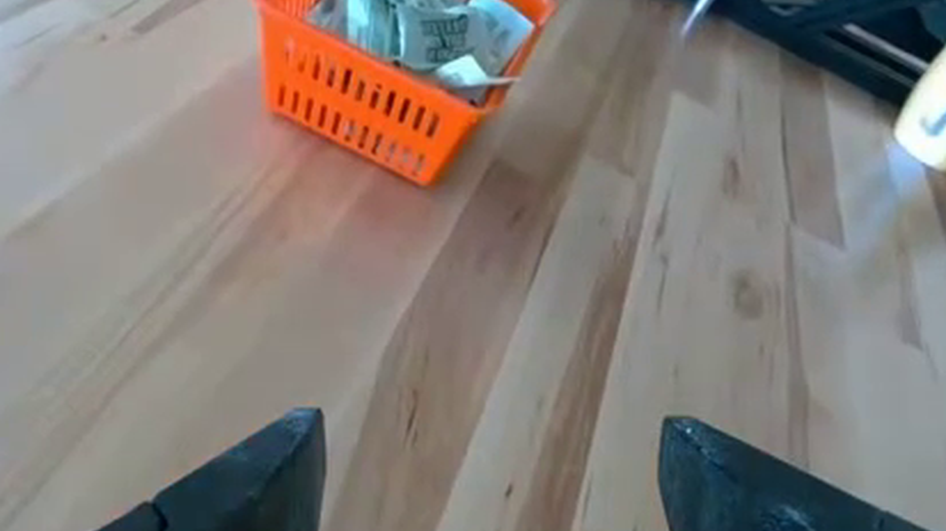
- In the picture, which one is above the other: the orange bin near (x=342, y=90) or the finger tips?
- the orange bin near (x=342, y=90)
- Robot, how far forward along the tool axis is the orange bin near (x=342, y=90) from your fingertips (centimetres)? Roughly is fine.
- 25 centimetres
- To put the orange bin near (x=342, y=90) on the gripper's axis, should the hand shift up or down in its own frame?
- up
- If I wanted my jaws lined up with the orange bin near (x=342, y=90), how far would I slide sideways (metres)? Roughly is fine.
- 0.05 metres to the left
